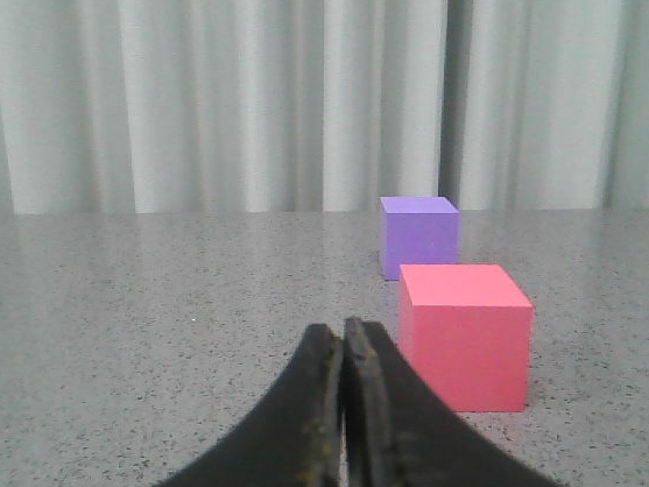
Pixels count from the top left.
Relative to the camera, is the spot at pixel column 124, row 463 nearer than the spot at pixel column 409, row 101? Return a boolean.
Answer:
true
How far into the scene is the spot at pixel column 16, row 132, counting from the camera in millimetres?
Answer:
679 mm
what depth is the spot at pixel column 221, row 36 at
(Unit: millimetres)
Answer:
676 mm
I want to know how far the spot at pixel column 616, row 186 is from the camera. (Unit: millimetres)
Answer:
754 mm
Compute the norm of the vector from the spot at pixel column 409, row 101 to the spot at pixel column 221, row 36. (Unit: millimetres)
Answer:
237 mm
